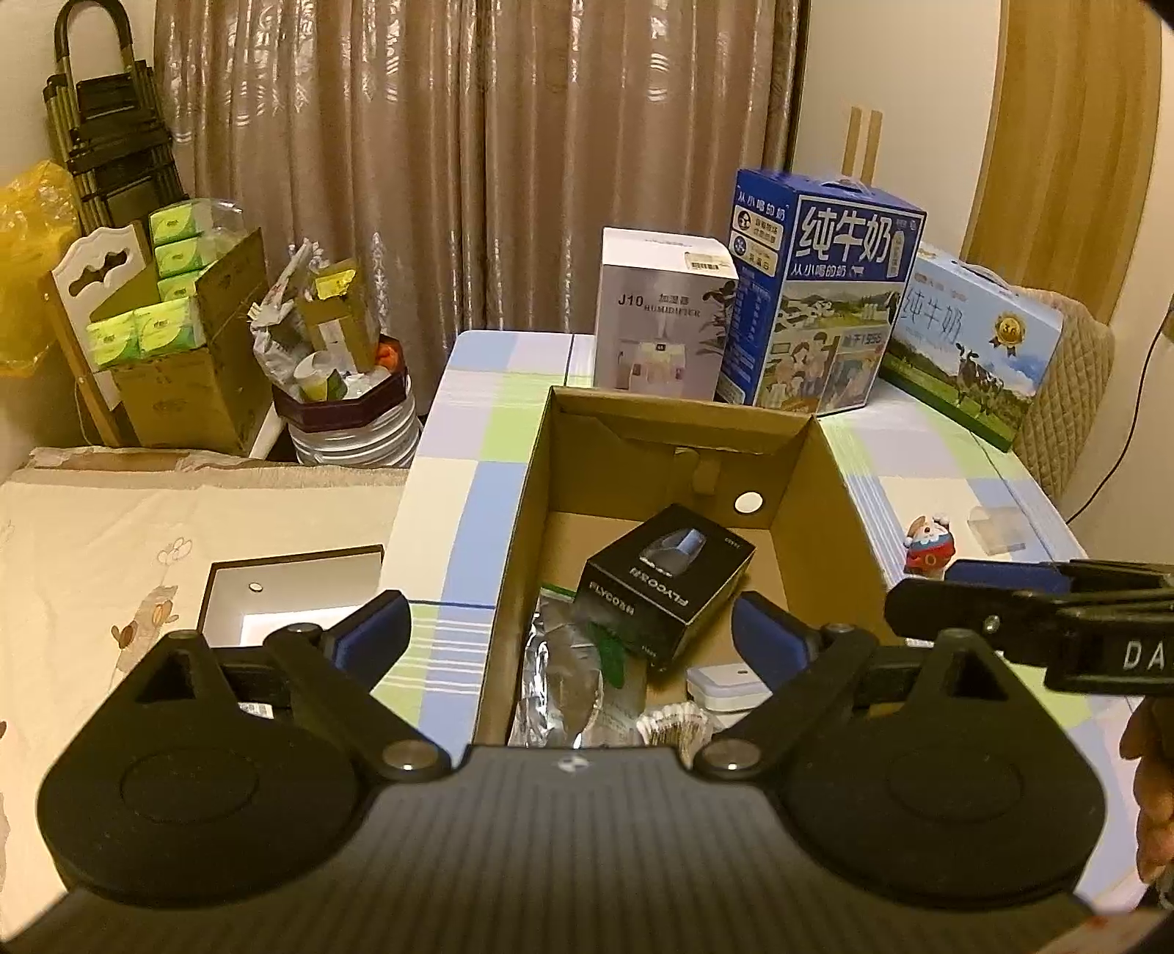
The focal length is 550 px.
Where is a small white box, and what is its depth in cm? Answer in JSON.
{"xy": [666, 289], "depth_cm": 50.2}
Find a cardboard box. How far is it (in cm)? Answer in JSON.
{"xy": [825, 253], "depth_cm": 47.8}
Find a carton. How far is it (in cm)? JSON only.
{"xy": [972, 346], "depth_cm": 59.5}
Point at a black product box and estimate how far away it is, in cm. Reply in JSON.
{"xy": [662, 581], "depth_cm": 35.5}
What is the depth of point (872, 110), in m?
0.830
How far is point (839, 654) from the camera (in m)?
0.085
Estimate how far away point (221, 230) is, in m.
1.003
